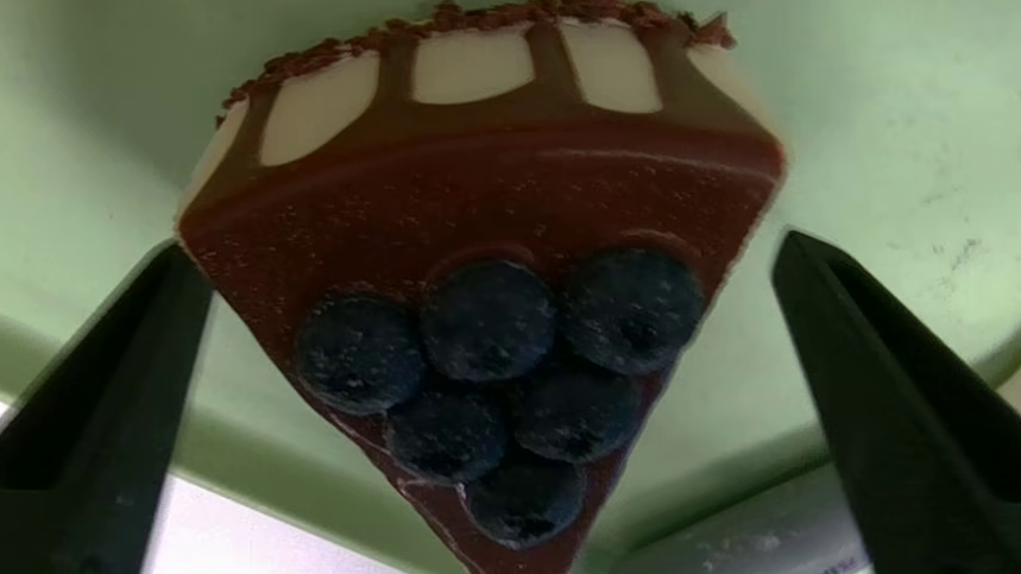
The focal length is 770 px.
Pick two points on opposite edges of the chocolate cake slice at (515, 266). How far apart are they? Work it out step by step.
True size ≈ 6.5 cm
Endpoints: (227, 110), (677, 354)
Apparent size = √((677 − 227)² + (354 − 110)²) = 512 px
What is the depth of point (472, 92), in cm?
8.5
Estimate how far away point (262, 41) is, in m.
0.120
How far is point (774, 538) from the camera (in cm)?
15.2
